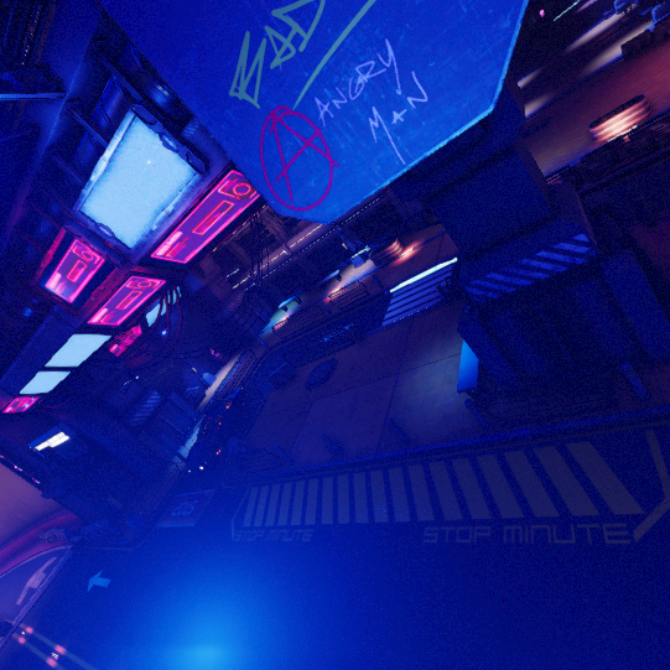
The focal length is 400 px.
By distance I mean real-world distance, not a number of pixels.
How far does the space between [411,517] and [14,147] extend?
13.0m

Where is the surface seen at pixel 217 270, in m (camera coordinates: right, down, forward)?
(-10.71, -5.88, 35.12)

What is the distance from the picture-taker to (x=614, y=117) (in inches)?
737

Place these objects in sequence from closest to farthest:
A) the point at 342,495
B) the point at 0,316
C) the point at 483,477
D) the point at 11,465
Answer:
the point at 483,477 → the point at 342,495 → the point at 0,316 → the point at 11,465

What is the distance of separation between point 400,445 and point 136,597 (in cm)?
1363

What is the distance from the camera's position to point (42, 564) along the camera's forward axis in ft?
93.2

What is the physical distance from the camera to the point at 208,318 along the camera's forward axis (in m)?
36.7

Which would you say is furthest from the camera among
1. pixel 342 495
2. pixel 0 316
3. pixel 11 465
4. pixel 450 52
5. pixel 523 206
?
pixel 11 465

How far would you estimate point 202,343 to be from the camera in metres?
35.3

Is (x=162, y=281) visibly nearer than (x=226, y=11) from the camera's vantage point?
No

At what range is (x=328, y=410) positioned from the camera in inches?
694

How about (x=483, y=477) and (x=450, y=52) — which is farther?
(x=483, y=477)

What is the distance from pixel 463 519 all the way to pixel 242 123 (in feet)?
32.7

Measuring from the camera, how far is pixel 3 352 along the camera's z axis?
16845 millimetres

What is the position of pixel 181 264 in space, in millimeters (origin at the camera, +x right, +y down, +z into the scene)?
(-4283, -1975, 10717)

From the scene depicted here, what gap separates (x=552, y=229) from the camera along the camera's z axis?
9067 mm

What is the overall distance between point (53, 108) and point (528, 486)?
13098 millimetres

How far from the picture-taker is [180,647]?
13067mm

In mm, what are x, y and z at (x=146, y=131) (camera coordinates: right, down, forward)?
(-3452, -3721, 6934)

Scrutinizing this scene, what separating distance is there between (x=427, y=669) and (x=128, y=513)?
18647mm

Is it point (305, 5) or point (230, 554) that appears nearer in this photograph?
point (305, 5)

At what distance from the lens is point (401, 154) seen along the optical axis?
6045 mm

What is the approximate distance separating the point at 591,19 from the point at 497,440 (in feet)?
172
